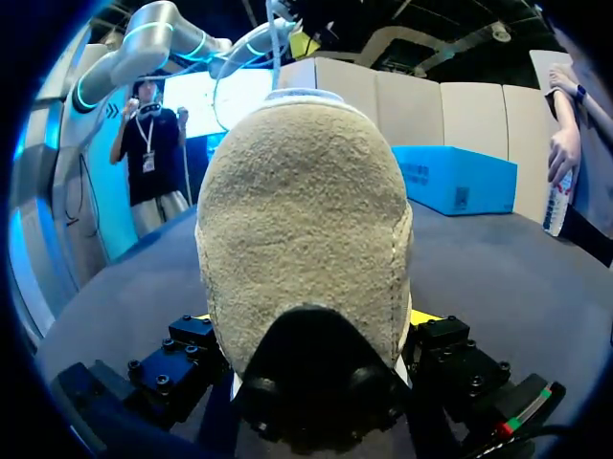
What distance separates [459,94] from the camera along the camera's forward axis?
142.1cm

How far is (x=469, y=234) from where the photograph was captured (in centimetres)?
25.9

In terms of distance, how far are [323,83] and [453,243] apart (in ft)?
6.095

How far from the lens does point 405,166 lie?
1.592ft

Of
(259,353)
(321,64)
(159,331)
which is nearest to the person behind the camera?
(259,353)

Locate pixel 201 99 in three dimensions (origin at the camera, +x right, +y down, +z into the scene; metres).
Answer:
(-1.040, -1.193, 1.243)

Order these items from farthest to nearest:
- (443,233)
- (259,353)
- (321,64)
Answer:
(321,64) → (443,233) → (259,353)

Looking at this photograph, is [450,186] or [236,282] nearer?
[236,282]

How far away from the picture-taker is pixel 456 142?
5.633 feet

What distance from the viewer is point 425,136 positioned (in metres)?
1.830

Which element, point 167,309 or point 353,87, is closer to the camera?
point 167,309

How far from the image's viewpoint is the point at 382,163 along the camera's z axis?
0.184ft

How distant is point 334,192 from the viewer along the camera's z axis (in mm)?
54

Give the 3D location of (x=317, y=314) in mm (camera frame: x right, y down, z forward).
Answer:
(-1, 20, 49)

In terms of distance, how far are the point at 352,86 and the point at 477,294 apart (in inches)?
81.93

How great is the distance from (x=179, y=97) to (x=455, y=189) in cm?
201.5

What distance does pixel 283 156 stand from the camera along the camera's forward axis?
0.052 metres

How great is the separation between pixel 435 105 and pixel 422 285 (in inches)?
98.27

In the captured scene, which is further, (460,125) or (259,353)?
(460,125)

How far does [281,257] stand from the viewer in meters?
0.053

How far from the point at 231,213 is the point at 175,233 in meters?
0.372

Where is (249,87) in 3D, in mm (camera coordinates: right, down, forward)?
(-650, -1368, 1408)

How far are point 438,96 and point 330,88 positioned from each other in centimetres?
132.7
